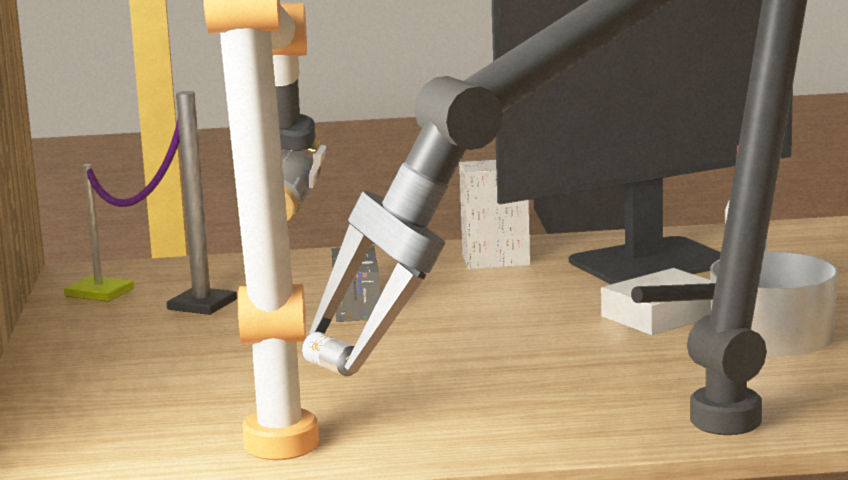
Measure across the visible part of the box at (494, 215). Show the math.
Actual size: about 16.7 cm
Opposite edges: (493, 160), (496, 266)
Apparent size = sqrt((496 - 493)^2 + (266 - 160)^2) = 106 px
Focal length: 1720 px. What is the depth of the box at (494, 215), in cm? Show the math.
Distance from the camera = focal length * actual size / apparent size = 1720 * 16.7 / 106 = 271.0 cm
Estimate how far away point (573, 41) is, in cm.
178.7
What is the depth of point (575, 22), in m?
1.795
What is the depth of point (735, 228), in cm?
200.1
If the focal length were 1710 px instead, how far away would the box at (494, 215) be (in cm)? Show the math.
Distance from the camera = focal length * actual size / apparent size = 1710 * 16.7 / 106 = 269.4 cm
